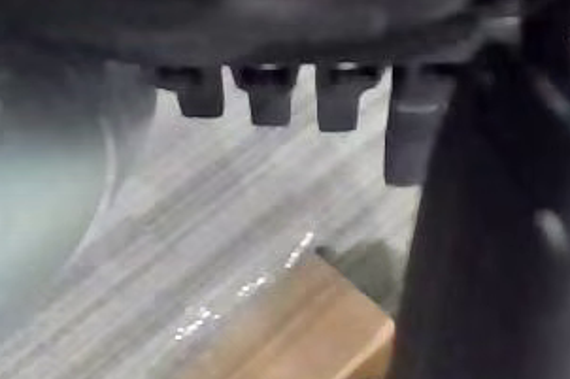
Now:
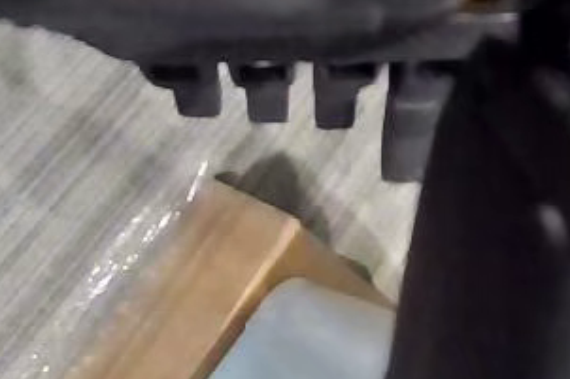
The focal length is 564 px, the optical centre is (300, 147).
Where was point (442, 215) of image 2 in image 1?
on the gripper
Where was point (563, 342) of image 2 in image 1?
on the gripper
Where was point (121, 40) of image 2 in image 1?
on the gripper
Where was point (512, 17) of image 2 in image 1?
on the gripper
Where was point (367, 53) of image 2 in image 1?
on the gripper
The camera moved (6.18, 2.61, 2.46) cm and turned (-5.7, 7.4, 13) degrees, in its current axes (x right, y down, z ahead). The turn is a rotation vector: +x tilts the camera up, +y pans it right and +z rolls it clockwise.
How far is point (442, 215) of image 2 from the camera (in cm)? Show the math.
Match in image 1: it moves with the camera, so can't triangulate
Depth by eye ≈ 6.5 cm
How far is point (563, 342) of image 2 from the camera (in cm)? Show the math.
Match in image 1: it moves with the camera, so can't triangulate
Depth by eye ≈ 4.7 cm
